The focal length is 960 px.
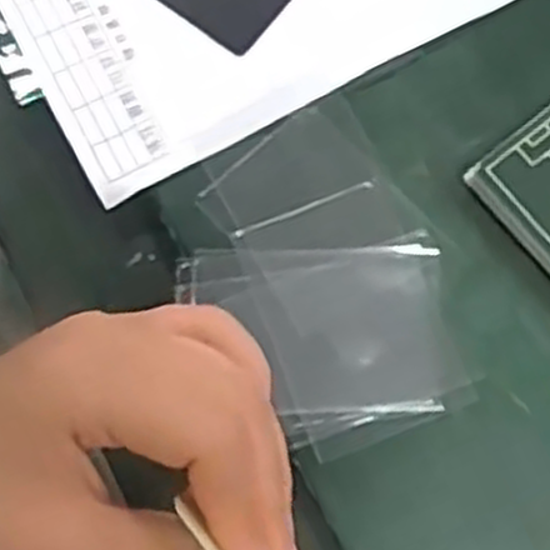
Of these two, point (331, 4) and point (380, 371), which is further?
point (331, 4)

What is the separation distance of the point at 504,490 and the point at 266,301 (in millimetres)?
106

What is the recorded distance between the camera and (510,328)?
333mm

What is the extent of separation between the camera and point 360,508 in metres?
0.32

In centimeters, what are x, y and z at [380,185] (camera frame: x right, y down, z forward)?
(3.9, -3.3, 35.1)

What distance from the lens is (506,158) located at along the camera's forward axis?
1.110 ft

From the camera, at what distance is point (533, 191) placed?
0.34 m

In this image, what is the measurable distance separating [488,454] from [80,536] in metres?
0.14

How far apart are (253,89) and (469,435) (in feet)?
0.49

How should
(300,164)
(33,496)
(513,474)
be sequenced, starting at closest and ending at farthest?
(33,496), (513,474), (300,164)

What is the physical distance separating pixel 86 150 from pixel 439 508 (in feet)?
0.60

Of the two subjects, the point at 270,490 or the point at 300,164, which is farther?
the point at 300,164

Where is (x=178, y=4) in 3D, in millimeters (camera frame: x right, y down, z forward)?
(-38, -106, 378)

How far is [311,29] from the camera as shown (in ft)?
1.21

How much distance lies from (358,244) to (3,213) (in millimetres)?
135

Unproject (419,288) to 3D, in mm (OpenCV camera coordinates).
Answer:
(52, 5, 341)

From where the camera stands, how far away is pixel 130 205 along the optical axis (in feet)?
1.18

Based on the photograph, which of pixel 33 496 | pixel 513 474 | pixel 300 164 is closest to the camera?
pixel 33 496

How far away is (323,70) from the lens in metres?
0.36

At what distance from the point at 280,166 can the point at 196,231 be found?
0.04 meters

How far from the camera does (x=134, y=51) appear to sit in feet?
1.22

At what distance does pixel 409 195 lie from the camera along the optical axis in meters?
0.35
